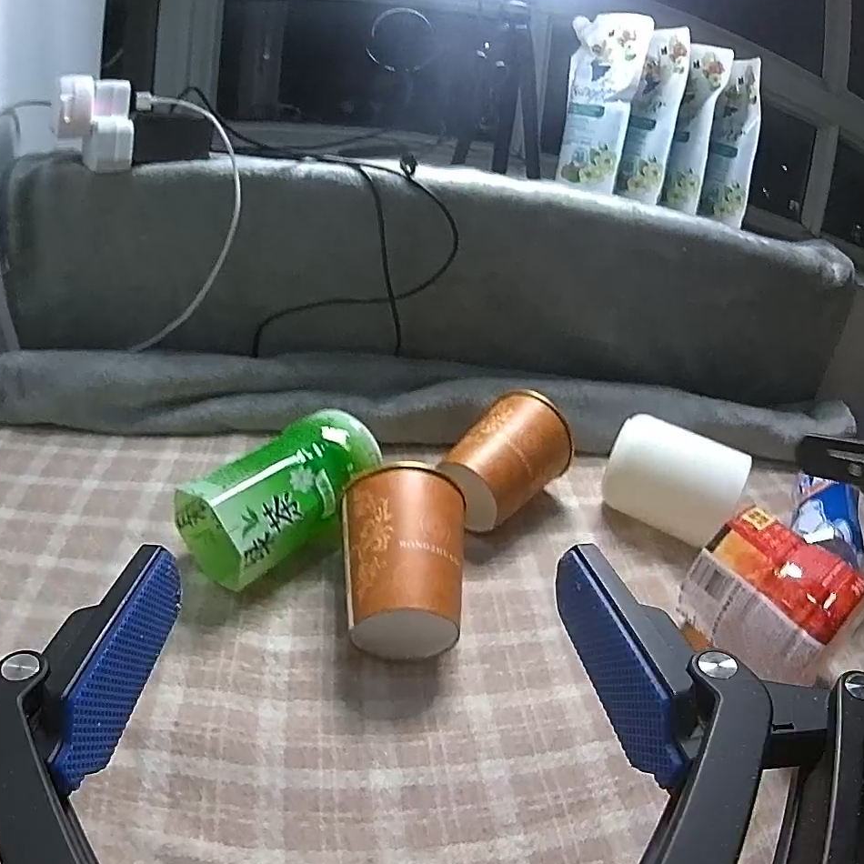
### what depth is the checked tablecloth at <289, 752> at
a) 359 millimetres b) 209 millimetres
b

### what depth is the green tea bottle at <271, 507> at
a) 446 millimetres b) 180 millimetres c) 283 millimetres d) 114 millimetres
c

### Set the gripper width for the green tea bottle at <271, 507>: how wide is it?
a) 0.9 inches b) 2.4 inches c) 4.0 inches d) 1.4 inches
b

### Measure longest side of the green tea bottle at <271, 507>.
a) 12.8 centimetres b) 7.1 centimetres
a

